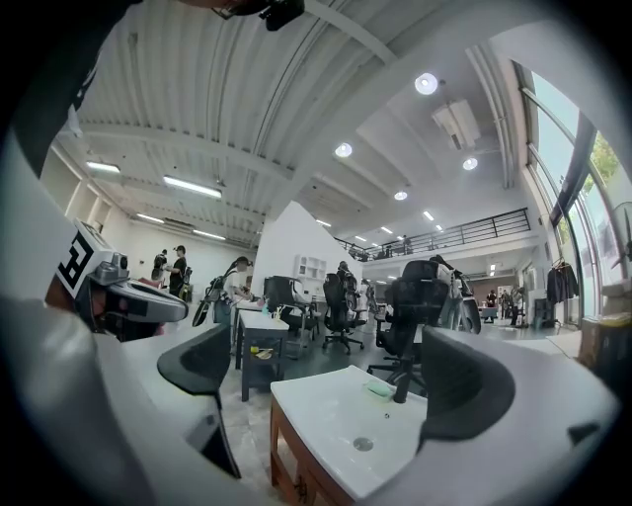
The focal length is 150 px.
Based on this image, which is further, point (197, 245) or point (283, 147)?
point (197, 245)

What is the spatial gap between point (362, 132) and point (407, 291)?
5.590m

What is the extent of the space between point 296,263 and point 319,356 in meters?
3.066

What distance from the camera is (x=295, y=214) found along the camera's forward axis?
4891 millimetres

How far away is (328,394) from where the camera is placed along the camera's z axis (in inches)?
16.99

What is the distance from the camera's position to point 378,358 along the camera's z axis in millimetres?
1859

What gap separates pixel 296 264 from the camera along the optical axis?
4609mm

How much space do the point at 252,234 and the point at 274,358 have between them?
466.4 centimetres

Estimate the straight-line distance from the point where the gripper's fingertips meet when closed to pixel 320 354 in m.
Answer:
2.282

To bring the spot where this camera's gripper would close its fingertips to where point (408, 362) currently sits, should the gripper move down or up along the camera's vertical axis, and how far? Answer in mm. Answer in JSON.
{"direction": "down", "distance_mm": 281}

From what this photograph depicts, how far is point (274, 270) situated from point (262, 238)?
859 mm

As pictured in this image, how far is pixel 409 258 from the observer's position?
6.039 metres

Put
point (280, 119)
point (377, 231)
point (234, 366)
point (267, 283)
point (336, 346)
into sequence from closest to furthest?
point (280, 119), point (234, 366), point (336, 346), point (267, 283), point (377, 231)

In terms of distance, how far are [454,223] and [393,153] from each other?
3.839m

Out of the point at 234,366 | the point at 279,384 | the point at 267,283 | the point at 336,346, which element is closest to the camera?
the point at 279,384

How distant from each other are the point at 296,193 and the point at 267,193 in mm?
861

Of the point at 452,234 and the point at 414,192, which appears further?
the point at 414,192

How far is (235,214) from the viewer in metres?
3.632

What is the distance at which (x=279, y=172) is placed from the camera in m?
2.132

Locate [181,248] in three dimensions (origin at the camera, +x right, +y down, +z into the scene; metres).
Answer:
(-3.240, -0.191, 2.799)

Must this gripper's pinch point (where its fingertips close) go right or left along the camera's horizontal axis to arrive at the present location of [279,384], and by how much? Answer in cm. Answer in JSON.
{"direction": "left", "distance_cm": 14.3}

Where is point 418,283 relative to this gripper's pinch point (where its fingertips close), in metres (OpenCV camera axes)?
(0.852, 0.173, 1.028)

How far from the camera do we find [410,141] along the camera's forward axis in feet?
13.440

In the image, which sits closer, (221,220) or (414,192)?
(221,220)

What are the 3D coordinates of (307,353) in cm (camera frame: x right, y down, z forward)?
(-16.2, 138.5, 193.3)

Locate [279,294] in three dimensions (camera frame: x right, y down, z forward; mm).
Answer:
(-520, 500, 1938)

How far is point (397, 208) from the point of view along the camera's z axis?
22.945ft
